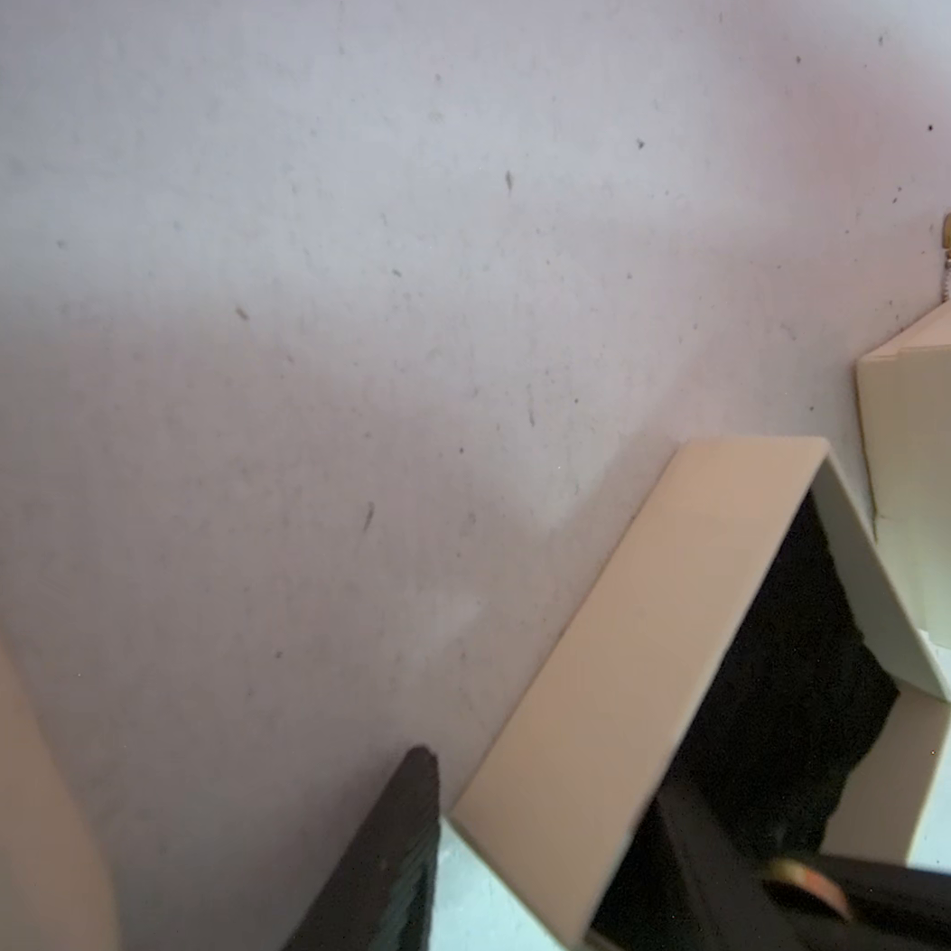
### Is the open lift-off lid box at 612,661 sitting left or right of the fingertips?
right

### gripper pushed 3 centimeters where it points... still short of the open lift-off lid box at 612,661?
No.

